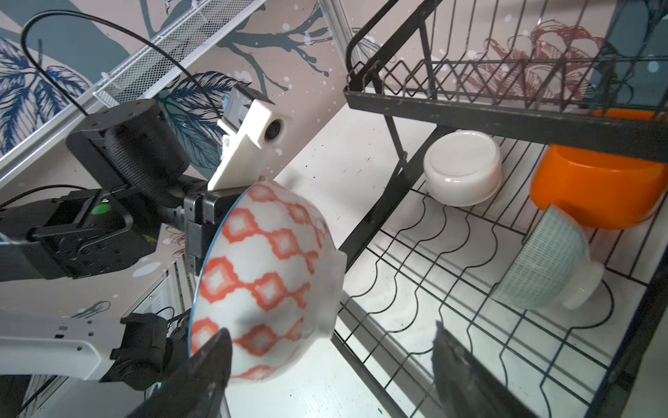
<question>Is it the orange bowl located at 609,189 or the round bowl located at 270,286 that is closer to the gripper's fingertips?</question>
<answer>The round bowl.</answer>
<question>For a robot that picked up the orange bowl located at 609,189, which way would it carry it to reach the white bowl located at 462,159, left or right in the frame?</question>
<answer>Left.</answer>
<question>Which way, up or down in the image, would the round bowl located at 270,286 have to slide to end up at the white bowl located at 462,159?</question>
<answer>Up.</answer>
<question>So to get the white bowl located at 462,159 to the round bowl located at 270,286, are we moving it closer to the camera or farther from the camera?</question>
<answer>Closer.</answer>
